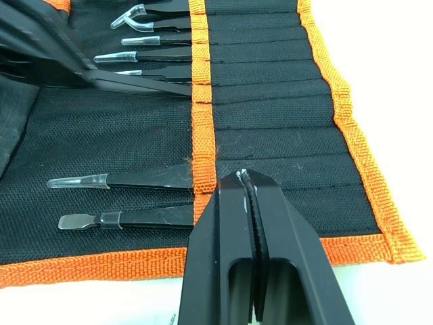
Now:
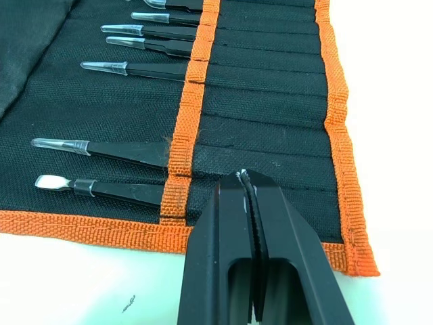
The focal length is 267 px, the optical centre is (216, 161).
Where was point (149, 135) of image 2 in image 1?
[172, 154]
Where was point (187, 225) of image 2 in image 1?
hidden
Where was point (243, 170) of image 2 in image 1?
on the gripper
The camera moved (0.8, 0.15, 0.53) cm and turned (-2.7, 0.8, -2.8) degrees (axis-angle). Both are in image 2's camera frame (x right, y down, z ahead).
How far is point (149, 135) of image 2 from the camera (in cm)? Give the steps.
Same point in image 1: (172, 154)
Lens distortion: small
With the camera's turn undone = (172, 154) rotated by (2.7, -0.8, 2.8) degrees = (169, 139)
Shift in x = 169 - 149 = 20 px
Pixels from centre = 169 - 216 = -47 px
Depth = (focal length · move right - pixels from centre · move ahead) / shift = (267 · 0.8 - (-47) · 0.53) / 20 = (213.6 - (-24.91)) / 20 = 238.51 / 20 = 11.9 cm
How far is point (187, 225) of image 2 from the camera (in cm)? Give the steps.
Same point in image 1: hidden, so can't triangulate
Estimated depth ≈ 9.9 cm
